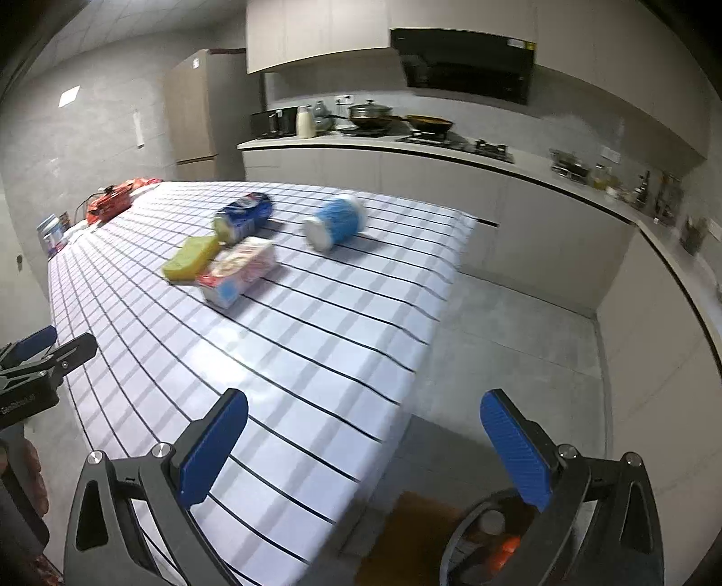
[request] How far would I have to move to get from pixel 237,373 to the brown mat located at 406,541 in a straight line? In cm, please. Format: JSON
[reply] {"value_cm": 46.4}
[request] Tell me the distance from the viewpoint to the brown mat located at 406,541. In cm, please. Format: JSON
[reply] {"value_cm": 38.9}
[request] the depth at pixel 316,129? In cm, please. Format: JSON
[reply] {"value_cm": 167.6}
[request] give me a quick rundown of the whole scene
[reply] It's a kitchen with pale cabinets, a long counter with a stove and cookware, and a fridge towards the back left. A table with a checked cloth takes up the left side and has a few small items on it. Blue-padded gripper jaws show at the bottom, and another gripper is at the left edge.
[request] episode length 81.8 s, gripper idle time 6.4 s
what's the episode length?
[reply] The episode length is 81.8 s.
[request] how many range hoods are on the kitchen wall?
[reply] There's one range hood on the wall.
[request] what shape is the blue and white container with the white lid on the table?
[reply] It's roughly cylindrical.
